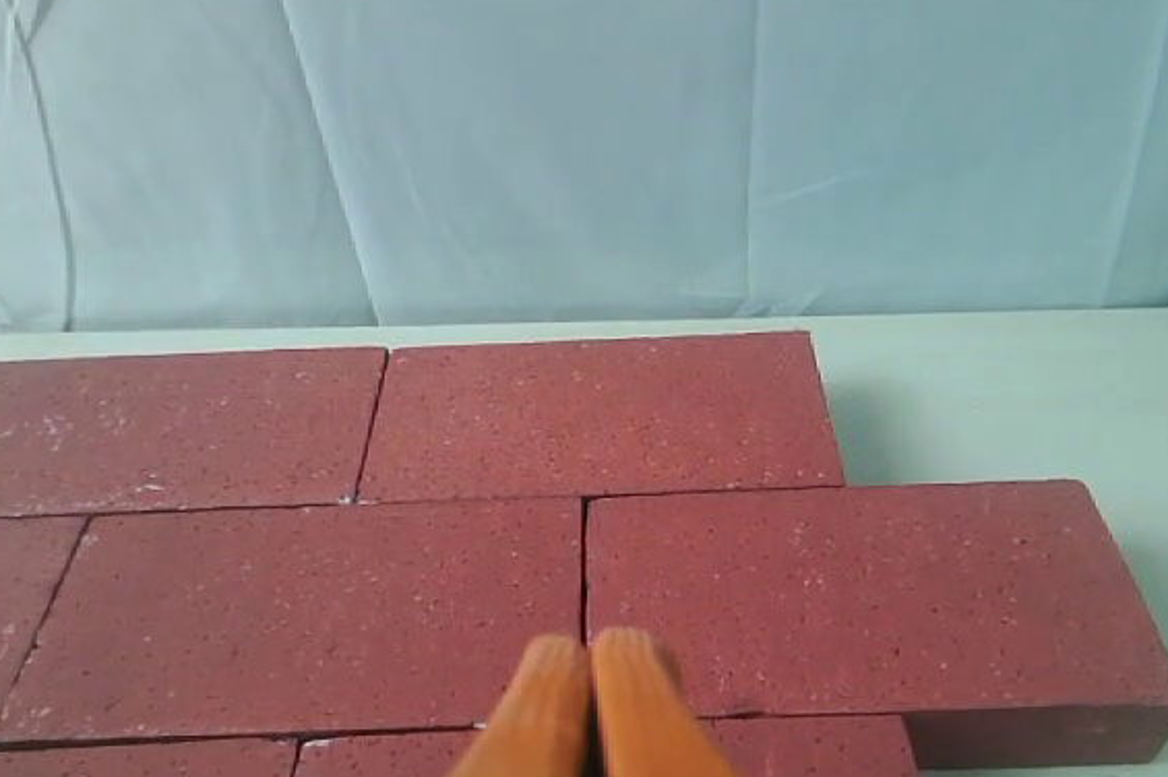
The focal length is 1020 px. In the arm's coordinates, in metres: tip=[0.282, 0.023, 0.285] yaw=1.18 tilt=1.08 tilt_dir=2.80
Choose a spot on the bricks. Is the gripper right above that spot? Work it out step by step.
Bricks: at (315, 604)
Going straight down, the gripper lands: below the image
Error right in the image ≈ -0.145 m
Error up in the image ≈ 0.189 m
Image right, in the arm's axes = (cos(yaw), sin(yaw)) = (cos(1.18), sin(1.18)) = (0.381, 0.925)
Image up, in the arm's axes = (-sin(yaw), cos(yaw)) = (-0.925, 0.381)
Move = error right * image right + error up * image up = -0.145 * (0.381, 0.925) + 0.189 * (-0.925, 0.381) = (-0.230, -0.062) m
New position = tip + move = (0.282, 0.023) + (-0.230, -0.062) = (0.052, -0.039) m
Distance to move = sqrt((-0.230)^2 + (-0.062)^2) = 0.238 m
Lined up (within 0.02 m)? 0.238 >= 0.02, so no
